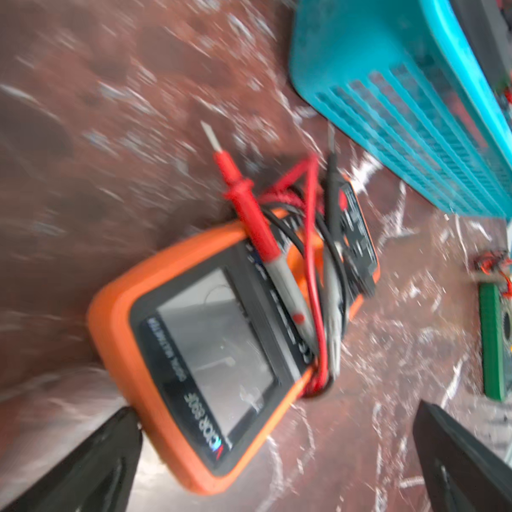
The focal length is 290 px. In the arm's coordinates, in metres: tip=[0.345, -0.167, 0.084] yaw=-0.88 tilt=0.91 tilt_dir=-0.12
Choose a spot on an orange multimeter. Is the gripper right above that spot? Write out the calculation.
Orange multimeter: pixel (207, 354)
Going straight down, the gripper lands at: (241, 399)
Offset right in the picture ≈ -0.014 m
Offset up in the picture ≈ 0.018 m
Picture right, in the arm's axes = (cos(yaw), sin(yaw)) = (cos(-0.88), sin(-0.88)) = (0.637, -0.771)
Picture up, in the arm's axes = (-sin(yaw), cos(yaw)) = (0.771, 0.637)
Move = offset right · picture right + offset up · picture up = -0.014 · (0.637, -0.771) + 0.018 · (0.771, 0.637) = (0.005, 0.022) m
Target = tip + move = (0.345, -0.167) + (0.005, 0.022) = (0.350, -0.145) m
Distance to move = √(0.005² + 0.022²) = 0.023 m
Lined up (within 0.02 m)? 0.023 ≥ 0.02, so no
